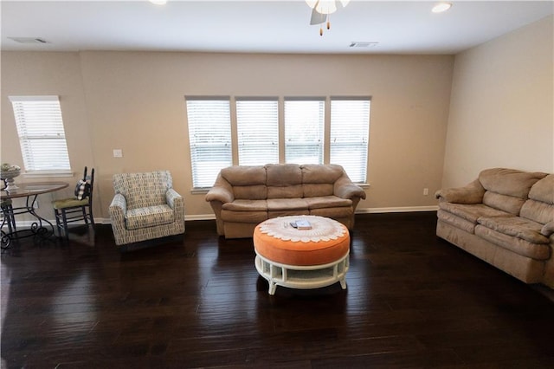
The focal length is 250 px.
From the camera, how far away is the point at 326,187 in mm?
4117

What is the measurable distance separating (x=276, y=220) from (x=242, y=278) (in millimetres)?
708

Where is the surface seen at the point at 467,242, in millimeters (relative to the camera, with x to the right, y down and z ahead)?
(2247, 691, 2938)

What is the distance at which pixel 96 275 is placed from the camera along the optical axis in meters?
2.66

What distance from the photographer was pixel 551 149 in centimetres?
285

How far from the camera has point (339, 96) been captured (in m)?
4.23

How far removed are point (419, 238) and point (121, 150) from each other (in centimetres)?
477

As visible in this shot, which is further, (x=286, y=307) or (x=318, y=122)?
(x=318, y=122)

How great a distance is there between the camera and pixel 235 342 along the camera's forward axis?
1.79 meters

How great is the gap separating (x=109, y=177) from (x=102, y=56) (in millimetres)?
1865

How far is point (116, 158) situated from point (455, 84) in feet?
19.2

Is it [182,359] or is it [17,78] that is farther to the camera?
[17,78]

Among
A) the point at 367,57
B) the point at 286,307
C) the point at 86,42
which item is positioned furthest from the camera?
the point at 367,57

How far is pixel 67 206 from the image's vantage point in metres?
3.64

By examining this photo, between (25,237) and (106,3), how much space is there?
346 centimetres

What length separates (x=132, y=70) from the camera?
3.87 metres

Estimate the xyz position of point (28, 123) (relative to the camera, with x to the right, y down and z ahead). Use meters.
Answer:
(-3.93, -0.96, 3.92)

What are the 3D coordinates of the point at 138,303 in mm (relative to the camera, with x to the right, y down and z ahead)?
(-1237, 1060, 2211)

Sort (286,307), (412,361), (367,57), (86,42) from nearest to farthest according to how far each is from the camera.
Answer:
(412,361), (286,307), (86,42), (367,57)

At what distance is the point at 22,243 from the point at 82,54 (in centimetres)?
287

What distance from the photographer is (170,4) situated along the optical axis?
245cm

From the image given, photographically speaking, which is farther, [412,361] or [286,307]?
[286,307]

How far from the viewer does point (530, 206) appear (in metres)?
2.73
